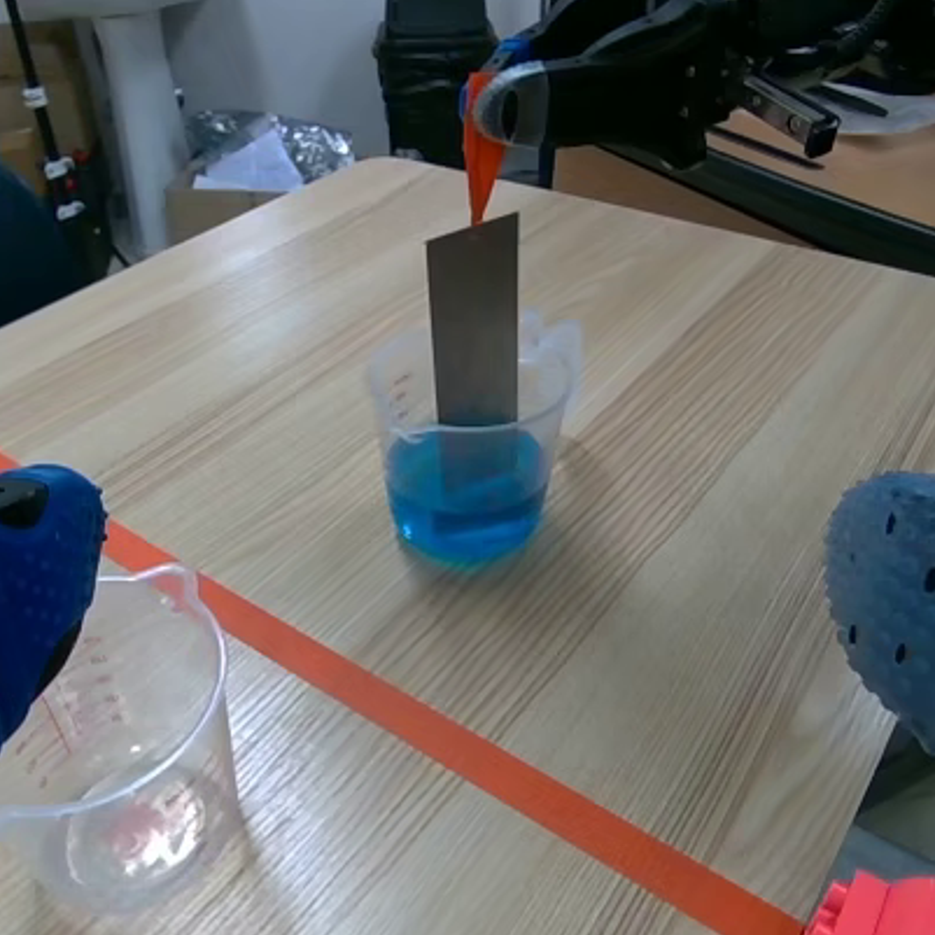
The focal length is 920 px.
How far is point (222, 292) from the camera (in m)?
0.68
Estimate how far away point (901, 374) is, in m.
0.56
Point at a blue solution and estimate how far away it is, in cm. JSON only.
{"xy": [467, 495], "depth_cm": 40.6}
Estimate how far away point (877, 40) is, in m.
0.35
